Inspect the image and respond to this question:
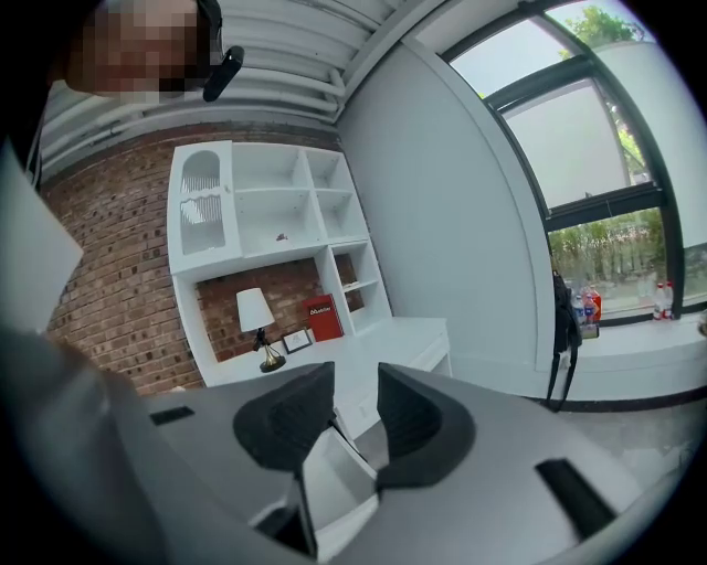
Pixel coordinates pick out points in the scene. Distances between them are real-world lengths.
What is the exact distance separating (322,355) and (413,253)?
86.8 cm

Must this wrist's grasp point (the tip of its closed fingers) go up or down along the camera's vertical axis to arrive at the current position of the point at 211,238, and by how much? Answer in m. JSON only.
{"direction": "up", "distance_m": 0.227}

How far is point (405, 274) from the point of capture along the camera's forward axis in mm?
1207

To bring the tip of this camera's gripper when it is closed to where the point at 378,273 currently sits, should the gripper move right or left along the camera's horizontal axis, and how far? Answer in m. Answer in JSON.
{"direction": "right", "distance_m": 0.136}

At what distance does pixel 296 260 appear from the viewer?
1054 mm

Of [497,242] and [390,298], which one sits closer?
[497,242]

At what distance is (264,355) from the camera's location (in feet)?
2.573

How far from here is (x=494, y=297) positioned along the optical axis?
763mm

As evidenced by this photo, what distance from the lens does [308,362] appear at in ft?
2.272

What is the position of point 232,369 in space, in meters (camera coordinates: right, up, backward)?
(-0.638, -0.451, -0.677)

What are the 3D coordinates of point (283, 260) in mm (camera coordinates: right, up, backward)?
(-424, 116, -907)

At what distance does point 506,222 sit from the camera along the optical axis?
63.7 centimetres

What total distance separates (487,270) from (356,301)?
0.882 meters

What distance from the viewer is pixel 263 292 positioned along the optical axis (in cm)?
91.3

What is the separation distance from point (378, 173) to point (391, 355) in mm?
1265

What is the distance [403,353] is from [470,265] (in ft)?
2.115

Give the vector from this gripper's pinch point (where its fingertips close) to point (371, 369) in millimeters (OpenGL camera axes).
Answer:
(56, -248, -423)

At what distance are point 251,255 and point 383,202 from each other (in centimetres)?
99.9

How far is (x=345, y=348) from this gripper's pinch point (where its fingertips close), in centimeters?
71.1

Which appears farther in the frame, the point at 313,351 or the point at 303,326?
the point at 303,326

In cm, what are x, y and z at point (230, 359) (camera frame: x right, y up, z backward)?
(-70.6, -43.4, -74.5)

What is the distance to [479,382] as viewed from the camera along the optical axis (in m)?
0.879

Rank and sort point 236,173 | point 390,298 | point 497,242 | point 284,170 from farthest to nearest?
point 390,298 > point 284,170 > point 236,173 > point 497,242

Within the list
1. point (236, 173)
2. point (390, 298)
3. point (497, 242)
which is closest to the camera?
point (497, 242)

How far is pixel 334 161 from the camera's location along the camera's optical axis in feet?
3.385

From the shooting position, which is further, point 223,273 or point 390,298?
point 390,298

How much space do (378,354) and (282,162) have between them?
1225 mm
